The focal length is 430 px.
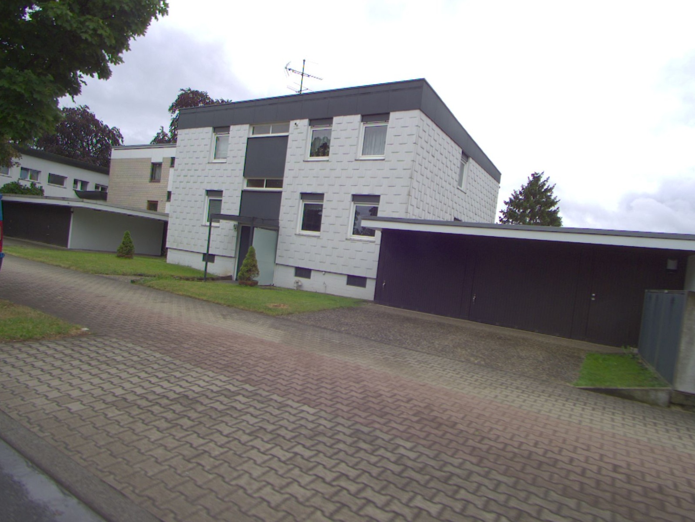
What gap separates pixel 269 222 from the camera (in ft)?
54.7

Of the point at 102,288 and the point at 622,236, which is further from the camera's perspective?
the point at 102,288

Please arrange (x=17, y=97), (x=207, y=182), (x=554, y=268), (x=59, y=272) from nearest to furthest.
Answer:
(x=17, y=97) → (x=554, y=268) → (x=59, y=272) → (x=207, y=182)

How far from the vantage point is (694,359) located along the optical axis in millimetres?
5296

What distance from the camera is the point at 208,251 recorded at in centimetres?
1715

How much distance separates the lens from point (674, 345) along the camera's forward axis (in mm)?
5655

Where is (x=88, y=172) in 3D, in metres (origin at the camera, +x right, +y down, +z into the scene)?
(-28.67, -9.38, 48.43)

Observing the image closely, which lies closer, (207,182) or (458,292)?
(458,292)

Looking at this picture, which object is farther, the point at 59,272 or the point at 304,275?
the point at 304,275

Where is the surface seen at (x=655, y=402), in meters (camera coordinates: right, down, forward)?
(4.01, 1.76, 5.45)

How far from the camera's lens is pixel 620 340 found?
943 centimetres

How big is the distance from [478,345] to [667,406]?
10.8ft

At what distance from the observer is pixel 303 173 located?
54.5 feet

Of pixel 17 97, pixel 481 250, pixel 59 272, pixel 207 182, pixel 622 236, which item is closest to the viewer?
pixel 17 97

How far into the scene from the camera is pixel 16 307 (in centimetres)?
743

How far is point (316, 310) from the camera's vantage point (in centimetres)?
1038

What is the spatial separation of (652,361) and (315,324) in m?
6.03

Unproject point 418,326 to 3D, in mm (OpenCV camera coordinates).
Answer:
(1630, 1454, 9743)

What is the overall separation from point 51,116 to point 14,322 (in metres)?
3.05

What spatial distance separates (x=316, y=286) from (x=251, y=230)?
310 cm

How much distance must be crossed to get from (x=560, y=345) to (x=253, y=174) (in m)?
13.5

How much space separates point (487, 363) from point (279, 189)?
12.5 m

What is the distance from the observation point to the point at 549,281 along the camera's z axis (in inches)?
406
